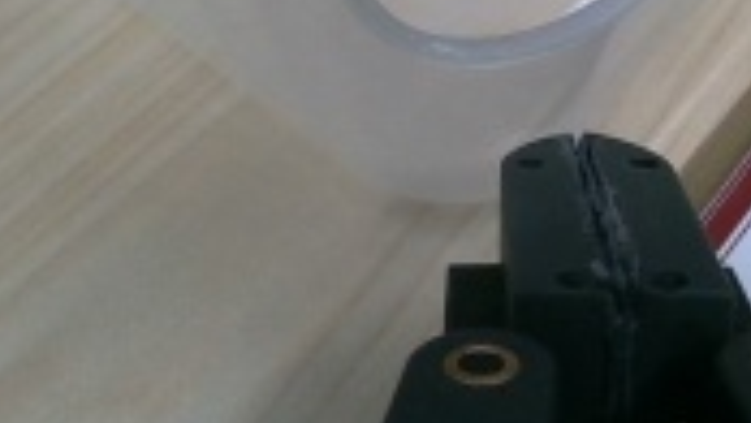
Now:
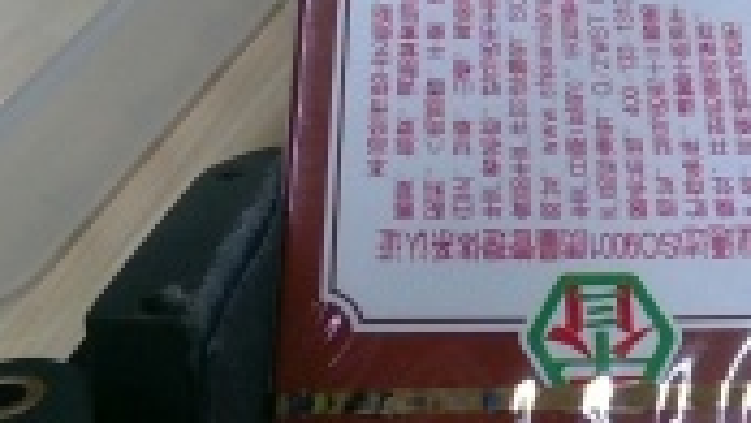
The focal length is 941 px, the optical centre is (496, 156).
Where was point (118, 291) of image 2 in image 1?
on the gripper
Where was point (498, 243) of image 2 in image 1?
moved
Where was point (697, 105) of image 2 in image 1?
moved
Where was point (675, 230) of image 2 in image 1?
moved
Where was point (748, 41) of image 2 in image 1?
moved
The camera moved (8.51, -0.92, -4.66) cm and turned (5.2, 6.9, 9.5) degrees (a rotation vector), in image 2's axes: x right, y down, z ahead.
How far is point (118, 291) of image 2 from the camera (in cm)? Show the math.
Same point in image 1: it moves with the camera, so can't triangulate
Depth by eye ≈ 7.0 cm
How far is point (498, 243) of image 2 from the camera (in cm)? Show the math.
Same point in image 1: it moved, so can't triangulate
Depth by eye ≈ 8.7 cm
